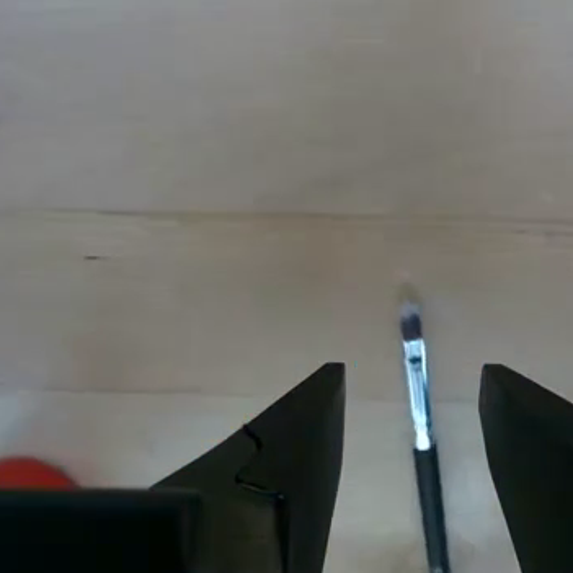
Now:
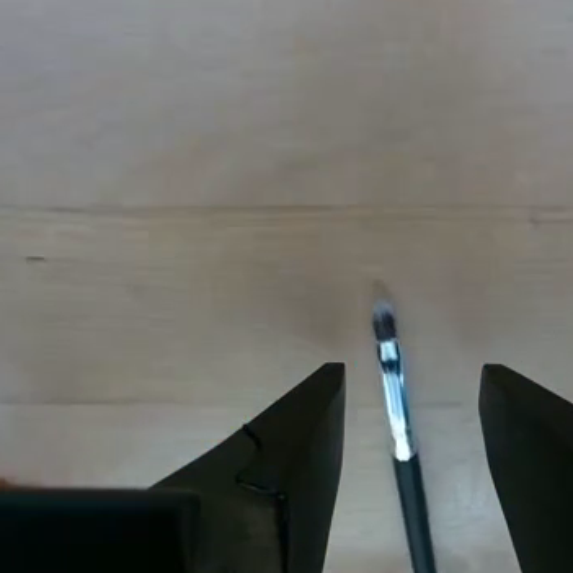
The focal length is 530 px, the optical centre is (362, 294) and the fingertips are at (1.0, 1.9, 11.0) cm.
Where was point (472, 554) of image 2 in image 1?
[484, 542]
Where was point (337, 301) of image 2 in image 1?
[365, 303]
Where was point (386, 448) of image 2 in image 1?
[408, 439]
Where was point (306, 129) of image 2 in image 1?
[341, 147]
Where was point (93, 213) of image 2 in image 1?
[143, 217]
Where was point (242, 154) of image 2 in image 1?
[281, 167]
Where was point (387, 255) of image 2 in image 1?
[415, 261]
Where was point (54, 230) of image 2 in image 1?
[107, 232]
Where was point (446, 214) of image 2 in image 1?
[469, 226]
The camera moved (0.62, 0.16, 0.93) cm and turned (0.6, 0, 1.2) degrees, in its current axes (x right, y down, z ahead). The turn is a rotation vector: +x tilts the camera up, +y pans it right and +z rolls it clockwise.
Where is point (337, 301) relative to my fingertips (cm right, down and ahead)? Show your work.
Same point in image 1: (365, 303)
Lens distortion: small
With the camera's turn undone = (365, 303) rotated by (-0.6, 0, -1.2) degrees = (365, 308)
Disparity in x = 365 - 337 = 28 px
Pixels from centre = 365 - 362 = 3 px
Depth = (focal length * move right - pixels from centre * move ahead) / disparity = (530 * 0.62 - 3 * 0.93) / 28 = (328.6 - 2.79) / 28 = 325.81 / 28 = 11.6 cm
Right of the camera = (x - centre x) * depth / focal length = (337 - 362) * 11.6 / 530 = -0.5 cm
Down from the camera = (y - centre y) * depth / focal length = (301 - 294) * 11.6 / 530 = 0.2 cm
From the fingertips = (right, down, depth) - fingertips = (-0.5, 0.2, 11.6) - (1.0, 1.9, 11.0) = (-1.5, -1.7, 0.6) cm
If I closed now, would that point be between the fingertips? maybe
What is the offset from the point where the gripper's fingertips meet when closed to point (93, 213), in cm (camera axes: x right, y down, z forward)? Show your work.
Same point in image 1: (143, 217)
Lens distortion: small
With the camera's turn undone = (143, 217) rotated by (-0.6, 0, -1.2) degrees = (142, 227)
Disparity in x = 142 - 93 = 49 px
Pixels from centre = 142 - 362 = -220 px
Depth = (focal length * move right - pixels from centre * move ahead) / disparity = (530 * 0.62 - (-220) * 0.93) / 49 = (328.6 - (-204.6)) / 49 = 533.2 / 49 = 10.9 cm
Right of the camera = (x - centre x) * depth / focal length = (93 - 362) * 10.9 / 530 = -5.5 cm
Down from the camera = (y - centre y) * depth / focal length = (213 - 294) * 10.9 / 530 = -1.7 cm
From the fingertips = (right, down, depth) - fingertips = (-5.5, -1.7, 10.9) - (1.0, 1.9, 11.0) = (-6.5, -3.6, -0.1) cm
If I closed now, would that point be between the fingertips? no
